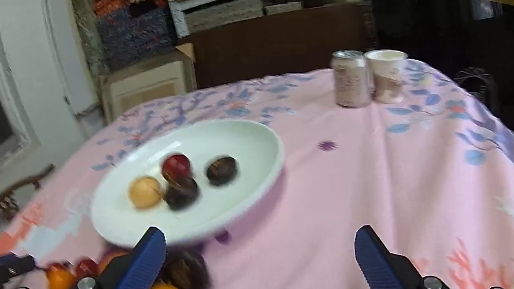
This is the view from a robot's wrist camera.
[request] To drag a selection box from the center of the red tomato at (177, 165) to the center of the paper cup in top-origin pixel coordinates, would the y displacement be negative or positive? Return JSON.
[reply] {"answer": "negative"}
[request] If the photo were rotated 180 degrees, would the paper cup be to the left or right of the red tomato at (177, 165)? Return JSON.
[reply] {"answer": "left"}
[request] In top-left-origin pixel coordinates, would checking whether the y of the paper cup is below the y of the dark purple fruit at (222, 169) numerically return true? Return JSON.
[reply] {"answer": "yes"}
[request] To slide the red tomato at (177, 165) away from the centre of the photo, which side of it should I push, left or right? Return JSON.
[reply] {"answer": "right"}
